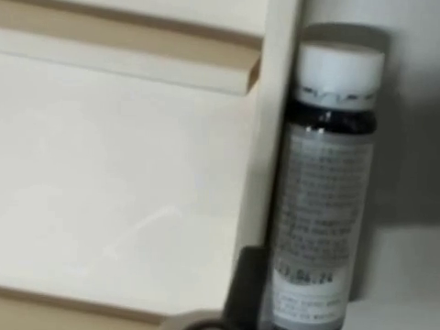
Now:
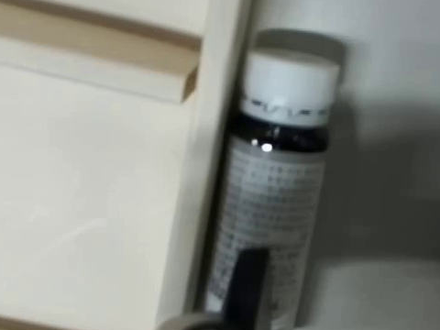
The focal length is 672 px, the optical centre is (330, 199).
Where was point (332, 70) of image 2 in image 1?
[377, 57]
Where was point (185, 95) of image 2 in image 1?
[249, 87]
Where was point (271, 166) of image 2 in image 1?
[323, 148]
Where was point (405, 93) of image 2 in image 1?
out of view
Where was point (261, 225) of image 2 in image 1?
[315, 203]
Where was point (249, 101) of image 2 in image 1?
[302, 89]
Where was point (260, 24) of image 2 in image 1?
[311, 19]
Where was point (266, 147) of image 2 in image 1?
[319, 131]
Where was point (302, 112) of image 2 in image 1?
[350, 97]
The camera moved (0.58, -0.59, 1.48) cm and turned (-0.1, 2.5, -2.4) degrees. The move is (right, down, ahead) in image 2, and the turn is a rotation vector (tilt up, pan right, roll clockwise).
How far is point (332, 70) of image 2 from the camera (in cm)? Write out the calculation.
Match in image 1: (377, 57)
Lens distortion: small
Without the rotation = (377, 57) rotated by (0.1, -2.5, 2.4) degrees = (354, 58)
Disparity in x = 354 - 332 = 22 px
Pixels from centre = 354 - 330 = 24 px
Depth = (focal length * move right - pixels from centre * move ahead) / disparity = (672 * 0.58 - 24 * 1.48) / 22 = (389.76 - 35.52) / 22 = 354.24 / 22 = 16.1 cm
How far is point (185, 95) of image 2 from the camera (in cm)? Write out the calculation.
Match in image 1: (249, 87)
Lens distortion: small
Without the rotation = (249, 87) rotated by (0.1, -2.5, 2.4) degrees = (224, 81)
Disparity in x = 224 - 185 = 39 px
Pixels from centre = 224 - 330 = -106 px
Depth = (focal length * move right - pixels from centre * move ahead) / disparity = (672 * 0.58 - (-106) * 1.48) / 39 = (389.76 - (-156.88)) / 39 = 546.64 / 39 = 14.0 cm
